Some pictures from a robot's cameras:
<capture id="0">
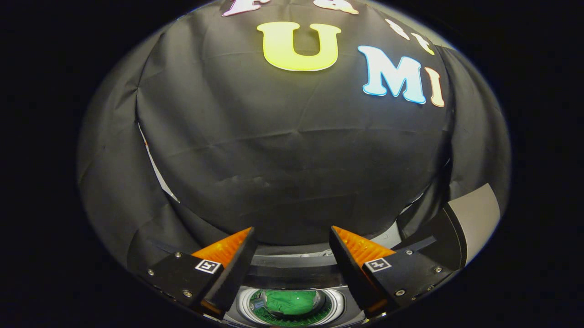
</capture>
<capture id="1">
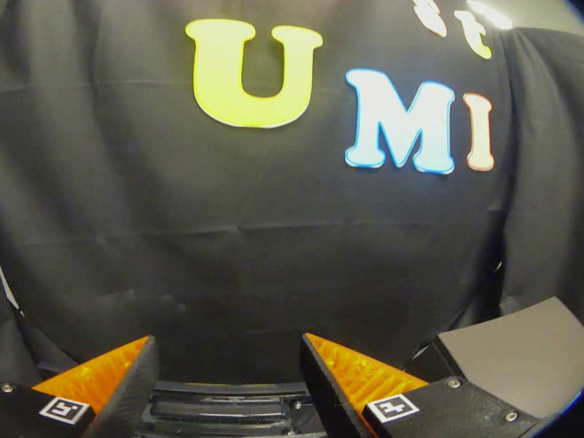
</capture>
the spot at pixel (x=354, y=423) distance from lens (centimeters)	6.9
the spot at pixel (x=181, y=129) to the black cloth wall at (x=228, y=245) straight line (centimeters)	34.0
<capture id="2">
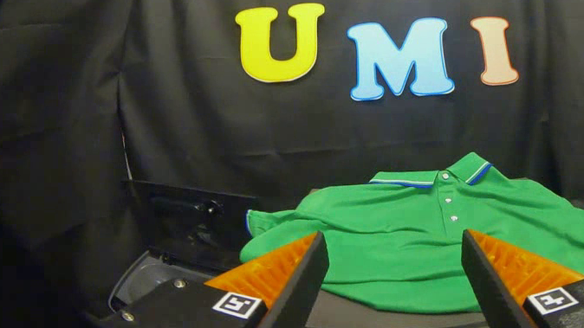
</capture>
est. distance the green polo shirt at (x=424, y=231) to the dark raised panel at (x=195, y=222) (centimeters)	44.5
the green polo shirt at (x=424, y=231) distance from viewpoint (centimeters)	28.3
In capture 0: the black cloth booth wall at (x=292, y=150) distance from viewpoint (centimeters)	58.9
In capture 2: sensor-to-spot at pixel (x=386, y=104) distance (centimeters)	88.7
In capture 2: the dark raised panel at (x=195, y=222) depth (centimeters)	55.7
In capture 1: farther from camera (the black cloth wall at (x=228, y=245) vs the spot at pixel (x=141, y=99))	black cloth wall at (x=228, y=245)
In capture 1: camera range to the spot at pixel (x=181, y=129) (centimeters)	59.0
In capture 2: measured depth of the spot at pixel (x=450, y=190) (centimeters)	33.6
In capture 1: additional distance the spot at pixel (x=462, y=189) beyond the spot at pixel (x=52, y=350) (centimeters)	35.4
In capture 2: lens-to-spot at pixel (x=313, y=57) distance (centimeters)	92.7
